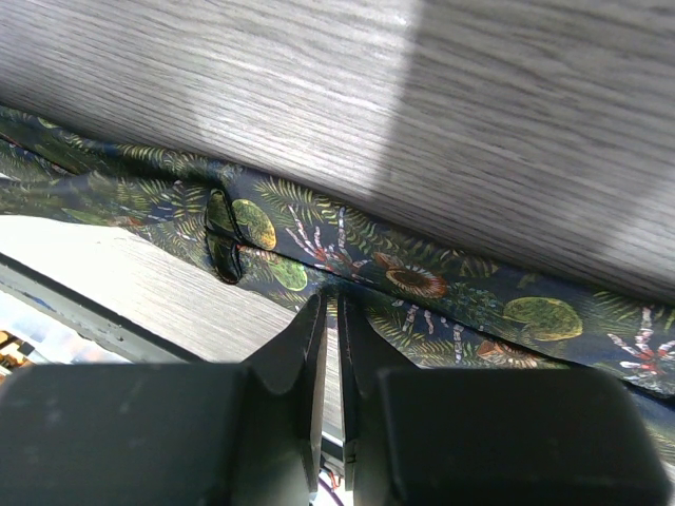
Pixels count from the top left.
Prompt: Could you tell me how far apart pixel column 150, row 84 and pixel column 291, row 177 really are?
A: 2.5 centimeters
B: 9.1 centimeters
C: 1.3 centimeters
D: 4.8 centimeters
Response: D

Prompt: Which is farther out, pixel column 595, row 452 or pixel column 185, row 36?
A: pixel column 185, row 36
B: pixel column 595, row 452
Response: A

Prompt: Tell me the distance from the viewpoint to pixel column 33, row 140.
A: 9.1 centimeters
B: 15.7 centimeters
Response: B

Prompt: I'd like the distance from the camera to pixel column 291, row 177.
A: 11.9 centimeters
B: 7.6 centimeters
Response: A

